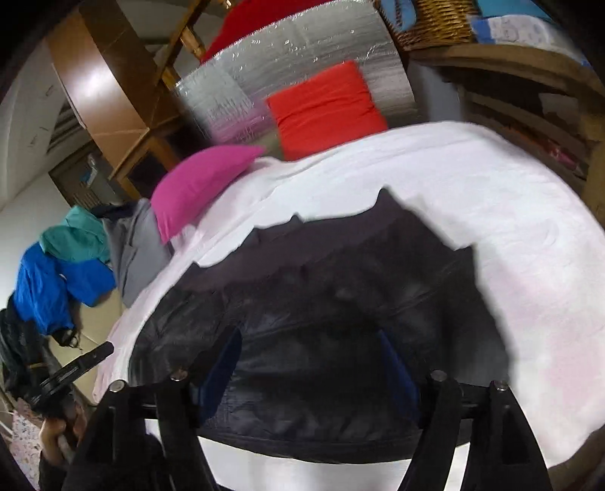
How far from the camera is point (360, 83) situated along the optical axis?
666mm

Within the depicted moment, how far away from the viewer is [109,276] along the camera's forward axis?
656mm

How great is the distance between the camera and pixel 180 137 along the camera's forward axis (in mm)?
911

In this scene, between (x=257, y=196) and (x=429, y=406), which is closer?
(x=429, y=406)

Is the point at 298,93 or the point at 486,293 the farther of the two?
the point at 298,93

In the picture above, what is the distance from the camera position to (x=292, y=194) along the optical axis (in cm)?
55.8

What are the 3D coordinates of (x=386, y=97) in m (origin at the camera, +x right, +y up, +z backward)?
(0.319, 0.677, -0.723)

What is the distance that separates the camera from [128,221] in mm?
805

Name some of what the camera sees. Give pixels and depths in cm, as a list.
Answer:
- sheet [491,211]: 26.8 cm

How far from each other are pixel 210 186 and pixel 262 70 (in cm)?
58.7

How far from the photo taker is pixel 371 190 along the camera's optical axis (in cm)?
42.7

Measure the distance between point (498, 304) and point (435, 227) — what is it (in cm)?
15.1

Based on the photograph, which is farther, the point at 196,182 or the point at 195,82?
the point at 195,82

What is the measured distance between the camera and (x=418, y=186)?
0.378 meters

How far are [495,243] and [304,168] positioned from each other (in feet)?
1.832

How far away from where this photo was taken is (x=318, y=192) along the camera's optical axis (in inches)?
20.09

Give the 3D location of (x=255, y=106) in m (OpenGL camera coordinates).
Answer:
(-0.229, 0.710, -0.851)

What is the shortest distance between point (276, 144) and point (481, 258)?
1.021 metres
